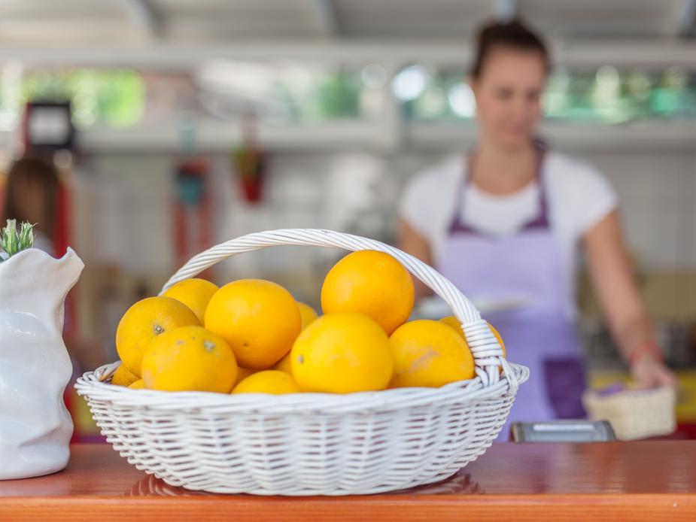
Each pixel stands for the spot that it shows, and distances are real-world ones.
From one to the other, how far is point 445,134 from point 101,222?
1893 mm

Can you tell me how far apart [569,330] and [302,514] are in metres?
1.62

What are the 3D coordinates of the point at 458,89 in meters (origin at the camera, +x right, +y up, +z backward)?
(0.55, 0.85, -4.30)

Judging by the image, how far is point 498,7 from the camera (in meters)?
3.90

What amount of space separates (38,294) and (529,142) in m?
1.68

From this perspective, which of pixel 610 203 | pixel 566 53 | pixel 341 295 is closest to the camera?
pixel 341 295

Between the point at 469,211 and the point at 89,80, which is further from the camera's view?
the point at 89,80

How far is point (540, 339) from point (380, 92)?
2171 millimetres

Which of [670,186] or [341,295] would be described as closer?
[341,295]

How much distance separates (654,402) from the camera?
2029 millimetres

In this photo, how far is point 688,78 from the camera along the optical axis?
4285 mm

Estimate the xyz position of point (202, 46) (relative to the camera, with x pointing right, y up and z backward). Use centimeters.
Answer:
(-68, 101, -406)

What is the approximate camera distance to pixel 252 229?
4661 mm

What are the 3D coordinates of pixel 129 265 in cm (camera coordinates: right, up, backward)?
(-117, -3, -464)

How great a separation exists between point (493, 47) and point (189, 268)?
4.66 ft

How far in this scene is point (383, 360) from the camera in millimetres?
845

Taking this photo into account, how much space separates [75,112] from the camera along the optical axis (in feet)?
14.0

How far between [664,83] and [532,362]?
2.55m

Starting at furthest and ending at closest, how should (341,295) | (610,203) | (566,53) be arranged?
(566,53)
(610,203)
(341,295)

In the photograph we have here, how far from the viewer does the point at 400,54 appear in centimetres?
406

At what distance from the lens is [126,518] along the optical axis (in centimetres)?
87

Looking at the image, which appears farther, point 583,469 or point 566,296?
point 566,296

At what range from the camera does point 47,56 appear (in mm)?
4048
